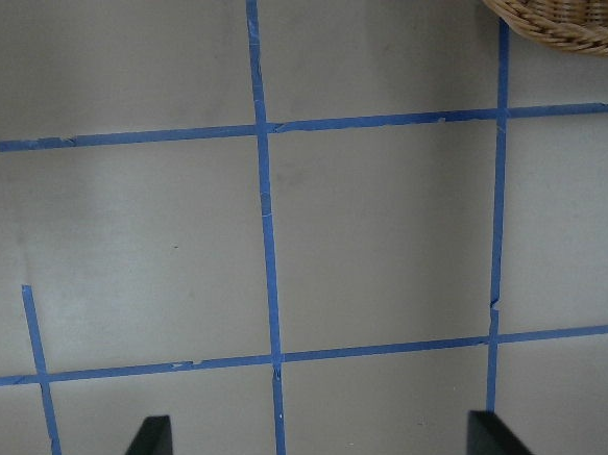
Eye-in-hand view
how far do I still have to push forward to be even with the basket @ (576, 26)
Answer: 28.3 centimetres
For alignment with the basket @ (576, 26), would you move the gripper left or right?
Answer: right
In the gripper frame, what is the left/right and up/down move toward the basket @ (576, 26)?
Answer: right by 24.1 centimetres, then up by 22.5 centimetres
